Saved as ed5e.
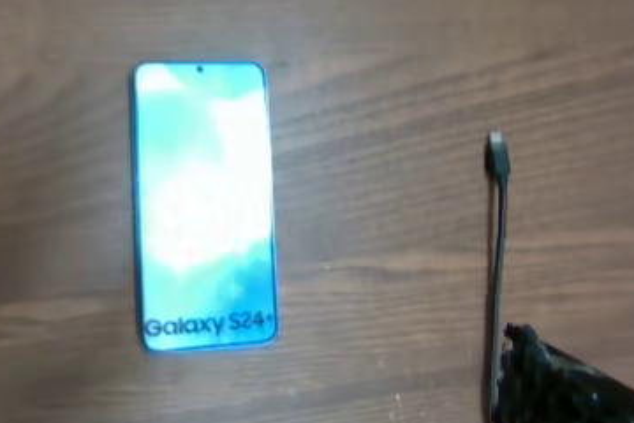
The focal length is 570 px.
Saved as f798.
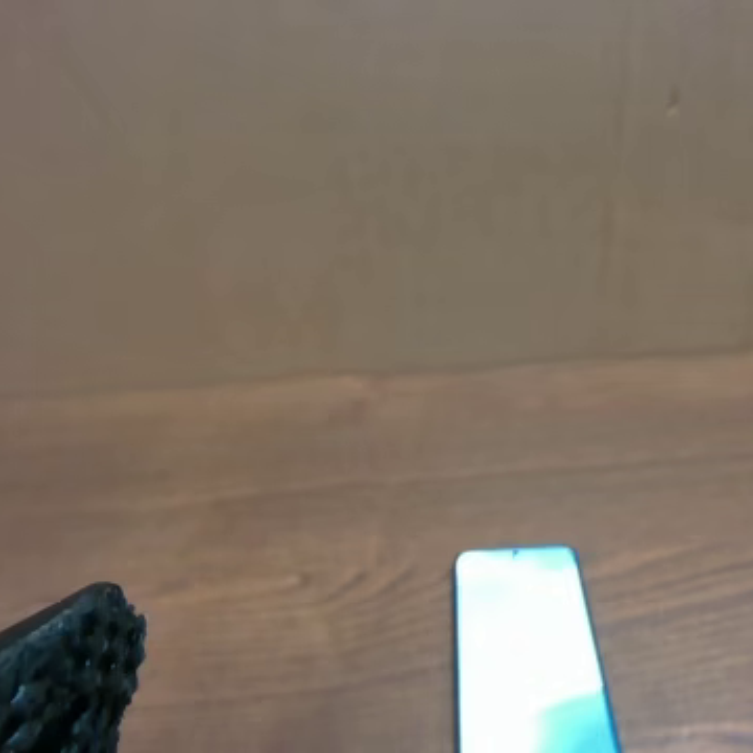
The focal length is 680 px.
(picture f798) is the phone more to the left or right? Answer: Right
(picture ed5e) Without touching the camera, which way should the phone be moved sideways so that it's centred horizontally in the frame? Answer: Right
